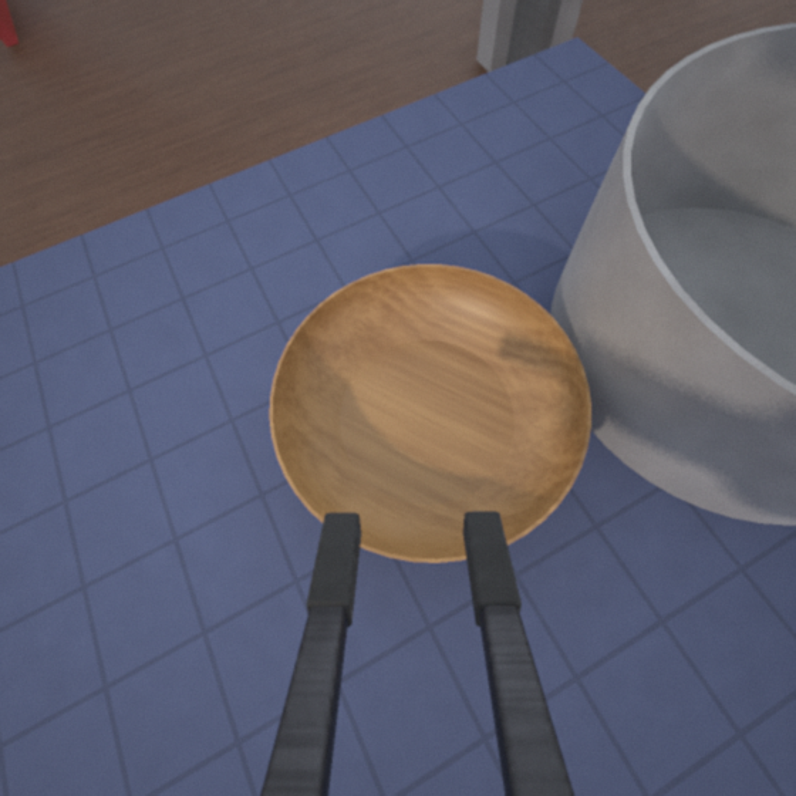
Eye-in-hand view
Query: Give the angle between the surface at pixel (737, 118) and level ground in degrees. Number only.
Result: 90
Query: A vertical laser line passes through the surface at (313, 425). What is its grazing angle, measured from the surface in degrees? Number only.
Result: 52
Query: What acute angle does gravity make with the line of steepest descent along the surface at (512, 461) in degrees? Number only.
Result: 60
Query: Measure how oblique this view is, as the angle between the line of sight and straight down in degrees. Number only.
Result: 23
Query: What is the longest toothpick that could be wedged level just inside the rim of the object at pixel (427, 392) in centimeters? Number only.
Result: 13.3
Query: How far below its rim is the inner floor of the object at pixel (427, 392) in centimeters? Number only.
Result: 2.9
